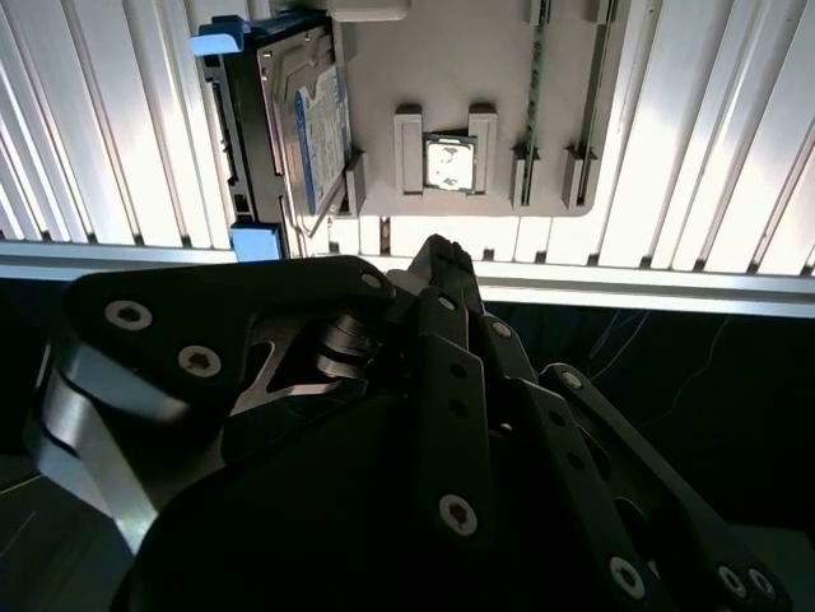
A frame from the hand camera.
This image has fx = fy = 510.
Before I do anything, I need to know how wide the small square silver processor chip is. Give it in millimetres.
32 millimeters.
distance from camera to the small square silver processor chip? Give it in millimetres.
331 millimeters.
